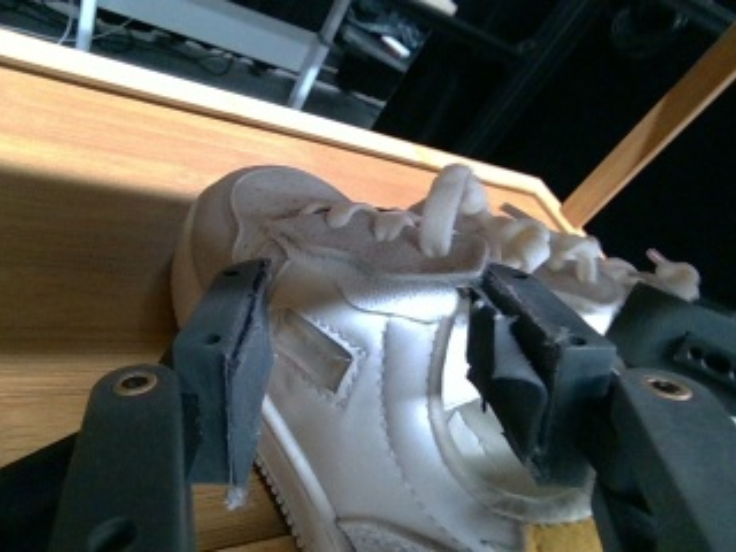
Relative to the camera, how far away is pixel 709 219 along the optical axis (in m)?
1.140

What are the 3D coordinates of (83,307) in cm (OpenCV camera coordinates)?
(-8.0, 0.9, 13.5)

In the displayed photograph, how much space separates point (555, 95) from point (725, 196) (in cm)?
51.0

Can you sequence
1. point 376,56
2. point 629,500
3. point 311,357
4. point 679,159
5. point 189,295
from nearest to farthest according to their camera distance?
1. point 629,500
2. point 311,357
3. point 189,295
4. point 679,159
5. point 376,56

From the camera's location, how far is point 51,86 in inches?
7.49

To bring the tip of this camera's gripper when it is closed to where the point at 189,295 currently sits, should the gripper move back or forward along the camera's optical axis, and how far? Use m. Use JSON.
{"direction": "forward", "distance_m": 0.019}

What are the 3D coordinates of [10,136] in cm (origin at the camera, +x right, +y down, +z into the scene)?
(-12.3, -4.8, 16.2)

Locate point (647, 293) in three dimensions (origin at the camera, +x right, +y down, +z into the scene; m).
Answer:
(0.083, 0.005, 0.156)

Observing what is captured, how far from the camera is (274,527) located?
0.123m

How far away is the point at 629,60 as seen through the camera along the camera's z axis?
1295 mm

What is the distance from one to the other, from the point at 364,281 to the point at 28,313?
8.9cm

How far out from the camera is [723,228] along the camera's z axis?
1125 mm

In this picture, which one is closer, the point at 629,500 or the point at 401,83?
the point at 629,500

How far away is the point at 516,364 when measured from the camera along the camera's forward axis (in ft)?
0.264

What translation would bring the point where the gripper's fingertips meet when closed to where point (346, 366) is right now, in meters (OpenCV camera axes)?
(-0.005, 0.011, -0.013)

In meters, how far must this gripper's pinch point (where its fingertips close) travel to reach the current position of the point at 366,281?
0.010

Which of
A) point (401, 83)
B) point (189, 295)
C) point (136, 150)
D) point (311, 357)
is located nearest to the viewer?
point (311, 357)

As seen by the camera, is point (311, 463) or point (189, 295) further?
point (189, 295)

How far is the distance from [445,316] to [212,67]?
7.043 ft

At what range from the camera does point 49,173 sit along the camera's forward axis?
160 millimetres

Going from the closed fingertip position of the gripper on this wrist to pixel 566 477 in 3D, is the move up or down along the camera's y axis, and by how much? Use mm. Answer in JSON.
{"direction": "down", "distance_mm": 23}

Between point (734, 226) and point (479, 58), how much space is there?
74.2 cm

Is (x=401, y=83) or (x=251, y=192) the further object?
(x=401, y=83)

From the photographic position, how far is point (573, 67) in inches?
54.28

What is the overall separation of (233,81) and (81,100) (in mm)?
1972

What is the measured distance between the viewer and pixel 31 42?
0.196 meters

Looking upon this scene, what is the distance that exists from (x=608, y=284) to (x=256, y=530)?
0.132m
